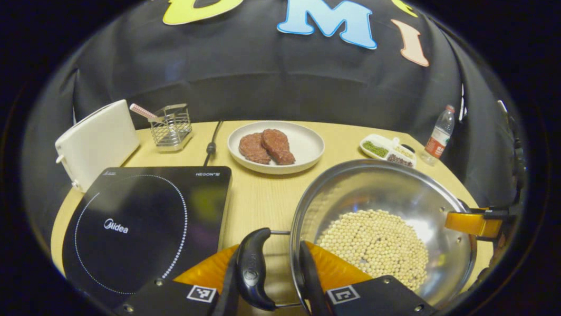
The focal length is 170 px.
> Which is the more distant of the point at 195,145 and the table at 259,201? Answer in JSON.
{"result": "point at 195,145"}
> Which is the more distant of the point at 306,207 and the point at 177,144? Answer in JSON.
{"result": "point at 177,144"}
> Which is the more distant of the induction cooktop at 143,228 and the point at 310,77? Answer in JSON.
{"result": "point at 310,77"}
